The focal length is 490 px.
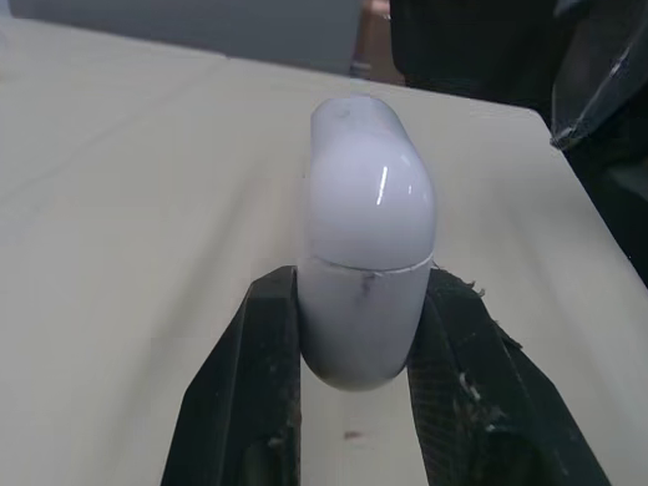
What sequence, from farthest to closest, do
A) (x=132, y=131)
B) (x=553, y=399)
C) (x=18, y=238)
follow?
(x=132, y=131), (x=18, y=238), (x=553, y=399)

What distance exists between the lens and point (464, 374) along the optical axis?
63mm

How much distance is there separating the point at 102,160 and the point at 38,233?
0.298 ft

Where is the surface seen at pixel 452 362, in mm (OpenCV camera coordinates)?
(17, 16, 64)

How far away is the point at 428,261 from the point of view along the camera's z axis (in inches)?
2.73

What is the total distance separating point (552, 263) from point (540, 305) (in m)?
0.055

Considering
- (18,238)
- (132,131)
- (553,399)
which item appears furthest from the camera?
(132,131)

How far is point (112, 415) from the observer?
0.556 ft

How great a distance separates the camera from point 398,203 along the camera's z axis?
65mm

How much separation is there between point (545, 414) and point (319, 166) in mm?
44

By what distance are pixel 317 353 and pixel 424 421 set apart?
0.019 metres

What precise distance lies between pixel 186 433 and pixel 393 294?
33mm

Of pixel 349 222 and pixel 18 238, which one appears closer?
pixel 349 222

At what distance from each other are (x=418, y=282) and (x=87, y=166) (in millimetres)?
305

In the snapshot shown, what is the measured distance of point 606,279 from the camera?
0.992ft

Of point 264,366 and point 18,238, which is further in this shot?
point 18,238

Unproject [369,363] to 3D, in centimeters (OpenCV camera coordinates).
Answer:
(0.7, 1.8, 7.5)

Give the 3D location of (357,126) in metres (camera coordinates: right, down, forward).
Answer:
(0.005, -0.018, 0.074)

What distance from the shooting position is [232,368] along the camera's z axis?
6.4cm

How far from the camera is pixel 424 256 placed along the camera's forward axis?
0.223ft

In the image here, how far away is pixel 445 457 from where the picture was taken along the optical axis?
0.067 m

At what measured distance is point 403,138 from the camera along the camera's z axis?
7.5cm

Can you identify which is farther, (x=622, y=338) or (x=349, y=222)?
(x=622, y=338)
